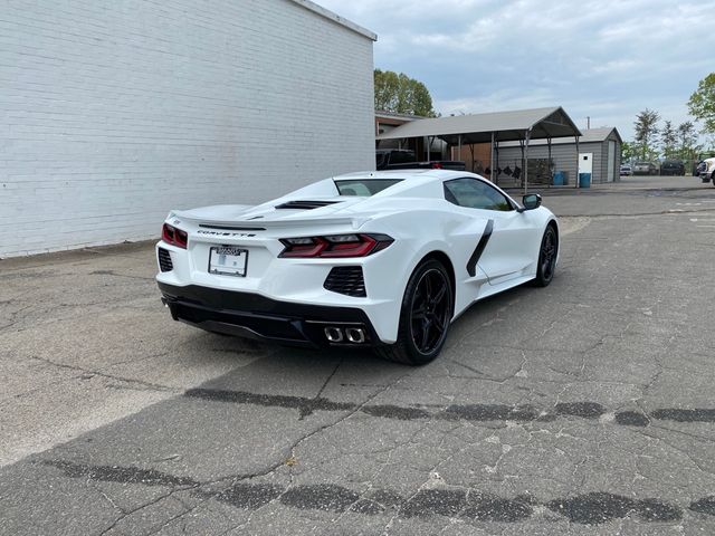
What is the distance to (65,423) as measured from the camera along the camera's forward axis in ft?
11.1

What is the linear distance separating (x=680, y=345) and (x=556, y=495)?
105 inches

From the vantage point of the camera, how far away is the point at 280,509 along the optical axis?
249cm

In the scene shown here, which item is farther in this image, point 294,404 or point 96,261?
point 96,261

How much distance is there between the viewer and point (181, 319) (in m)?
4.24

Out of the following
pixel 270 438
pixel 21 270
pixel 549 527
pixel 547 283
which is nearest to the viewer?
pixel 549 527

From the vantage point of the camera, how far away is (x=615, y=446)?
298cm

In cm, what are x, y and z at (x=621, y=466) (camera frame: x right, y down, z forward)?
(132, 99, 278)

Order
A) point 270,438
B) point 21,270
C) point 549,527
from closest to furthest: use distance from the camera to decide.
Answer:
point 549,527
point 270,438
point 21,270

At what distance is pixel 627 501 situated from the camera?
2.50 meters

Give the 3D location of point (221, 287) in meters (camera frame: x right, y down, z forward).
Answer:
(-0.91, 0.13, 3.76)

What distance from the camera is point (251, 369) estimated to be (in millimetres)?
4195

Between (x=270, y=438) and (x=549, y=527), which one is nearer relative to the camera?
(x=549, y=527)

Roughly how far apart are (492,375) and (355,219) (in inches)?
59.4

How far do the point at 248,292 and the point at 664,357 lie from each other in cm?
317

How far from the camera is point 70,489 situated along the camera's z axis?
105 inches

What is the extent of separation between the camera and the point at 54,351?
473 centimetres

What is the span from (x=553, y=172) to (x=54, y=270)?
35.1m

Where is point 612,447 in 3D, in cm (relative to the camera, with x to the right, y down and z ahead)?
(136, 95, 297)

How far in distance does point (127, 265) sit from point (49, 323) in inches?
136

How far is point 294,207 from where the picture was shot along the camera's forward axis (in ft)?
14.0

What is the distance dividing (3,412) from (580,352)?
13.5 ft

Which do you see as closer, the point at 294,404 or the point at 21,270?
the point at 294,404
